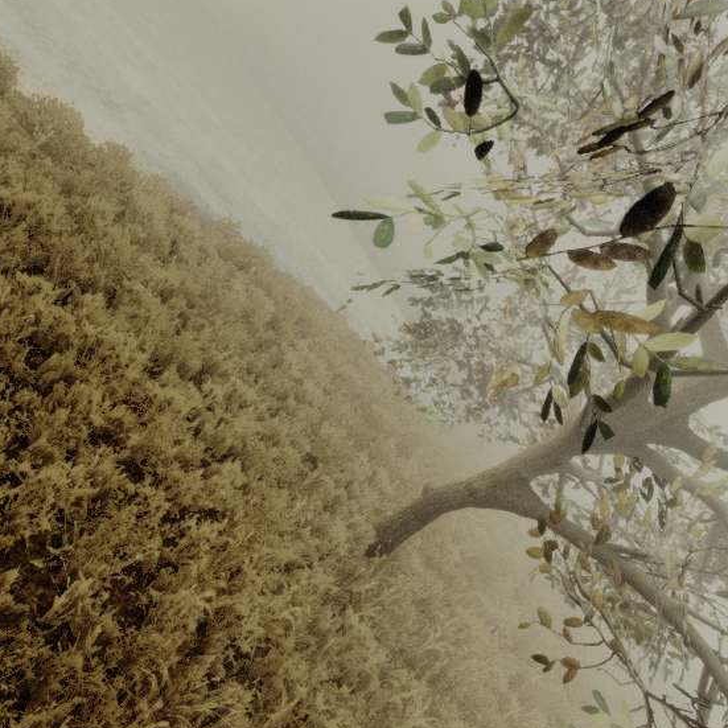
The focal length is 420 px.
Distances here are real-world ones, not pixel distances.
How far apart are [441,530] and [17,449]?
7237 millimetres

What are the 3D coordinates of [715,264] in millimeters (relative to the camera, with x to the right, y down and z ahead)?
(3696, -1044, 4600)

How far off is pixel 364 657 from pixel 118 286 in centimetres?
522

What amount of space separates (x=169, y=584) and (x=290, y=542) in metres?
1.55

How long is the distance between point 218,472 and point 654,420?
511 centimetres

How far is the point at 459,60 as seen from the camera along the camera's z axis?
2.20 m

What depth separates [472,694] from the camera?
19.1 ft

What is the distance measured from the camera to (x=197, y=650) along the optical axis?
3.54m

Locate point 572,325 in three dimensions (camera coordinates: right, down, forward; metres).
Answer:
(4.78, -0.88, 9.90)

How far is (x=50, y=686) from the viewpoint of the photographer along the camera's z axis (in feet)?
8.14

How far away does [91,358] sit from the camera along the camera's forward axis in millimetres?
4500

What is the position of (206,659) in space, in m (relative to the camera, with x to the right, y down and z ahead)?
(-1.23, 2.31, 3.27)

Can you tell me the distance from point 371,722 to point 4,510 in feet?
12.7

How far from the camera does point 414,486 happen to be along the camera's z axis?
8822 millimetres

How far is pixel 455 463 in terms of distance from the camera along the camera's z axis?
12600 mm

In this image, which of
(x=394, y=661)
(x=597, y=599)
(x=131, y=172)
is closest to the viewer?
(x=597, y=599)

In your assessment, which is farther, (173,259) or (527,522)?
(527,522)

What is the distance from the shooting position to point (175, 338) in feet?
16.8

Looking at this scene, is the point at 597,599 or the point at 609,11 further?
the point at 609,11

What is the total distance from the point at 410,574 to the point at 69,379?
5.37m

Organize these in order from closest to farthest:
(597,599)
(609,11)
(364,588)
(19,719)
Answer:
(19,719)
(597,599)
(609,11)
(364,588)

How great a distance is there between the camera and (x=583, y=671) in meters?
9.95

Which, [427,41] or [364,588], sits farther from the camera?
[364,588]
